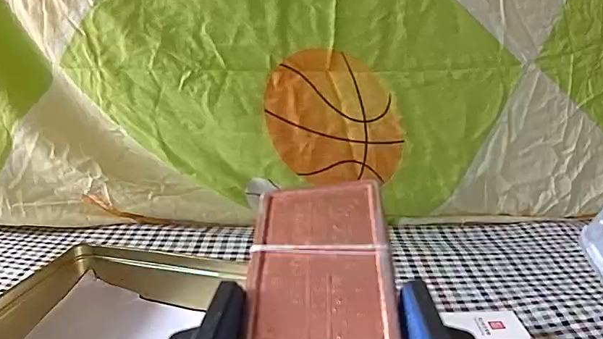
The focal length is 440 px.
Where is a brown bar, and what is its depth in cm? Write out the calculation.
Position in the image: (323, 307)
Opposite edges: (247, 293), (393, 286)
Apparent size = √((393 − 247)² + (293 − 286)²) = 146 px
Actual size ≈ 4.0 cm
Distance = focal length × actual size ÷ apparent size = 440 × 4.0 ÷ 146 = 12.1 cm
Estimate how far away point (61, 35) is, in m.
0.405
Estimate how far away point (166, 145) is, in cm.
46.2
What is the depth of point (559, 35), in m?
0.478
